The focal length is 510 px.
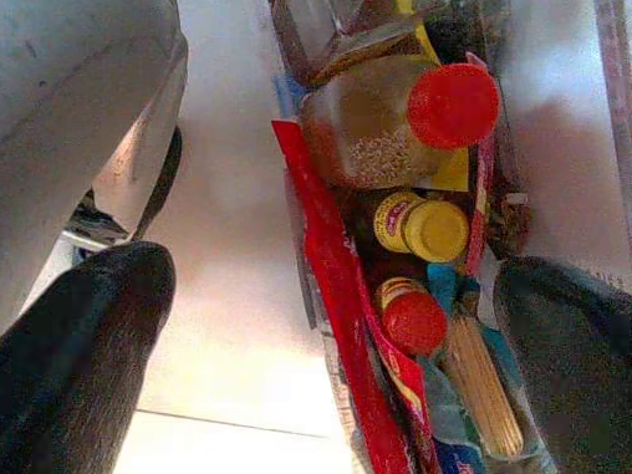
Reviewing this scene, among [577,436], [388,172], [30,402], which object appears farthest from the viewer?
[388,172]

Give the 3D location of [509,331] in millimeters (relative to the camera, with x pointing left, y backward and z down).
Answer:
(-37, -99, 18)

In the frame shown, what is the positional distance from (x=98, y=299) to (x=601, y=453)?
2.91 inches

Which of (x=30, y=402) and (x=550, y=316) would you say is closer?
(x=30, y=402)

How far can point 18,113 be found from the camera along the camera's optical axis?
0.078 meters

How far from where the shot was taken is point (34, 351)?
62 millimetres

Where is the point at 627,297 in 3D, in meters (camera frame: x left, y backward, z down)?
(-0.046, -0.077, 0.009)

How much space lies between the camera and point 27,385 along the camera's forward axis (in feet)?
0.189

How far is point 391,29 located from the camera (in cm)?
24.0

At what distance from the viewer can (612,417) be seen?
0.229ft

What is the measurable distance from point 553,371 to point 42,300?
0.080 meters

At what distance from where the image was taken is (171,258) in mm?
102

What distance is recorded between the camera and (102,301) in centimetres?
7.0

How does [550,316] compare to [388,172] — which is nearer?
[550,316]

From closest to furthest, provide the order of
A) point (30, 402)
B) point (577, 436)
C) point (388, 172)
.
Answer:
point (30, 402)
point (577, 436)
point (388, 172)

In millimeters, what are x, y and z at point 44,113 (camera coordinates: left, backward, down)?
(46, -83, -21)

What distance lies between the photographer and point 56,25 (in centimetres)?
8.7

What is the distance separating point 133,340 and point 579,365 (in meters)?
0.068

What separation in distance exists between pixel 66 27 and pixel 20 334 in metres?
0.057

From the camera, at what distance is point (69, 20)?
0.090 metres

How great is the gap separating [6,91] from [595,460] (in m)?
0.104

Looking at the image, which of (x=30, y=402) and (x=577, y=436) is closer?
(x=30, y=402)
